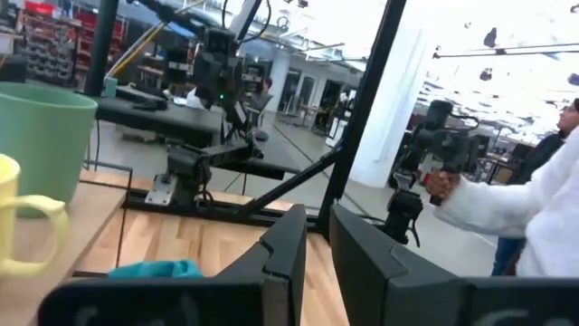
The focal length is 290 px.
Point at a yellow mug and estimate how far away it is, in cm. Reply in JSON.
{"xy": [57, 216], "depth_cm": 20.0}
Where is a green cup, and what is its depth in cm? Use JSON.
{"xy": [47, 114], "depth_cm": 26.9}
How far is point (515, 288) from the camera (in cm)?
3.5
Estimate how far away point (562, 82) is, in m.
4.26
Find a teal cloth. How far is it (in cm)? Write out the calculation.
Position in the image: (182, 268)
Edge pixels: (109, 271), (198, 268)
Apparent size = √((198 − 109)² + (271 − 268)²) = 89 px
Actual size ≈ 13.6 cm
Depth = focal length × actual size / apparent size = 290 × 13.6 / 89 = 44.3 cm
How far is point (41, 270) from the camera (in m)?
0.23
